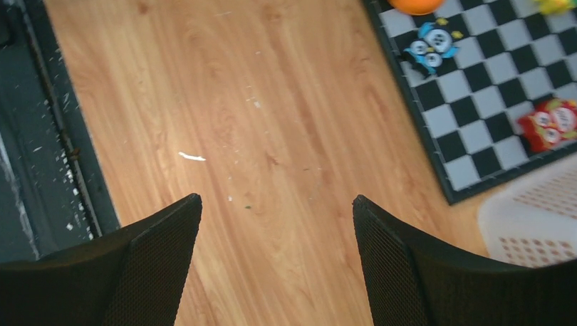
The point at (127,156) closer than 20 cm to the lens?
no
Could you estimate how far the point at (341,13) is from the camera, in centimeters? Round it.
42 cm
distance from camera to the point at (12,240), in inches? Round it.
14 in
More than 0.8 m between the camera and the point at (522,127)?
no
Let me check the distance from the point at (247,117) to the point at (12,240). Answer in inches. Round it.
13 in
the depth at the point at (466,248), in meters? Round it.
0.40 m
